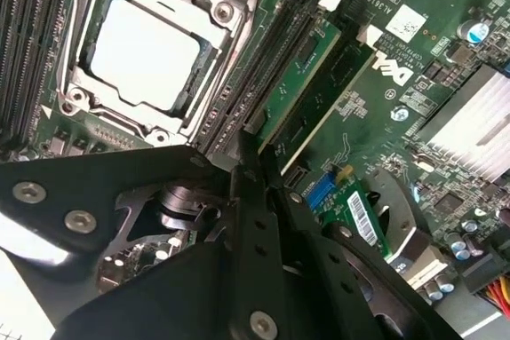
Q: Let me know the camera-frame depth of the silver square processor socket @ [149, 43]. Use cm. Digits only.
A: 15.8
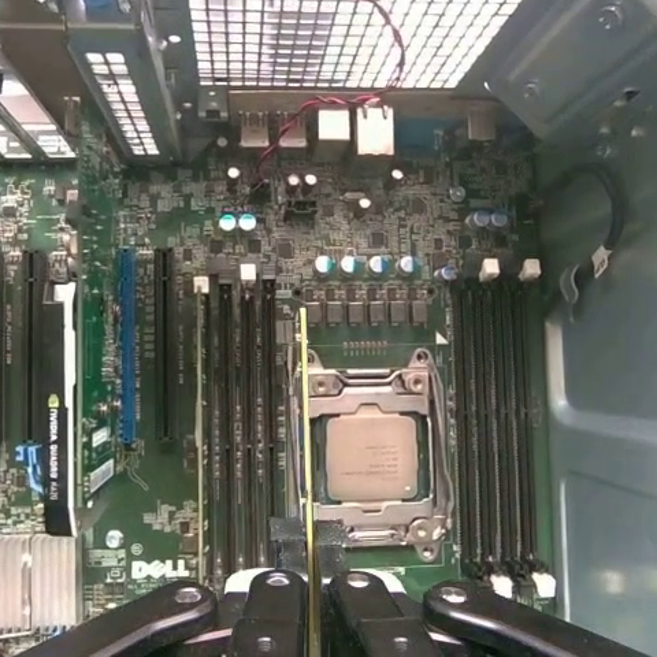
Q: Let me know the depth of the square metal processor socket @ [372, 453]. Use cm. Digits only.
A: 25.5
